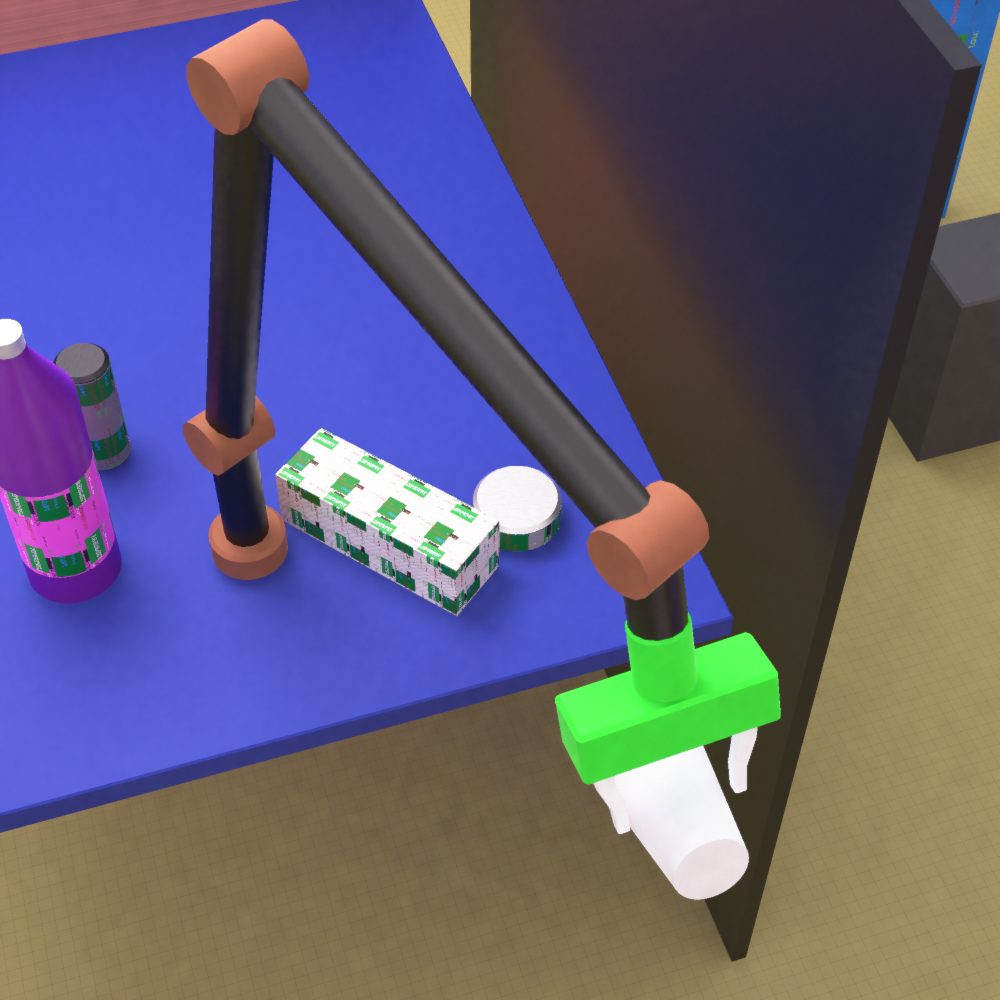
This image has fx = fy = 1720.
From where this photo was taken, how far away is the cup at (685, 823) in feet? Digits only.
=> 4.1
If I drew a straight line from the bottle at (51, 477) to the can at (98, 402), how long would it be in feet? Digits only.
=> 0.6
depth check: the spot at pixel (920, 739) vs the box at (389, 520), which is farther
=> spot at pixel (920, 739)
Estimate the camera's range to the bottle at (51, 477). (in feet) Digits only.
=> 4.8
10 feet — is the can at (98, 402) closer than that to the camera?
=> Yes
Which of the spot at pixel (586, 681) or the spot at pixel (431, 359) is the shorter distance from the camera?
=> spot at pixel (431, 359)
depth from camera for the spot at pixel (664, 565)
(in feet) Digits only.
=> 3.6
is the spot at pixel (404, 490) further away than 3 feet from cam
=> Yes
